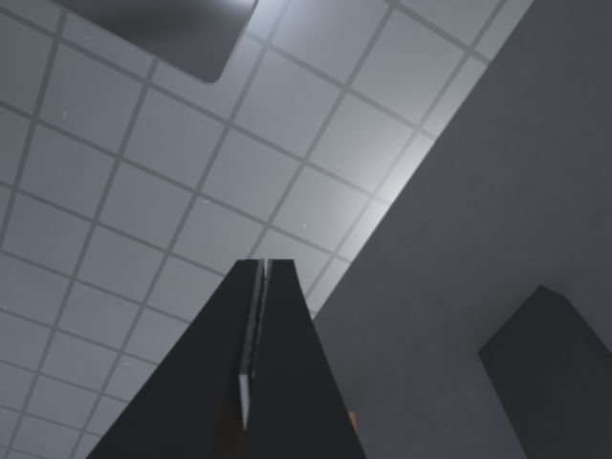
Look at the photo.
Along the gripper's pointing direction, the spot at pixel (13, 382) lies ahead of the fingertips by 23 cm.
Lining up the fingers on the spot at pixel (98, 60) means moving them 12 cm left and 3 cm up.
Distance from the claw tips to the spot at pixel (282, 234) is estimated at 25 cm.
The alignment correction needed for the spot at pixel (13, 382) in the tool frame is 26 cm left and 26 cm down.
The forward offset of the spot at pixel (98, 60) from the gripper's fingertips along the gripper's pointing direction is 22 cm.
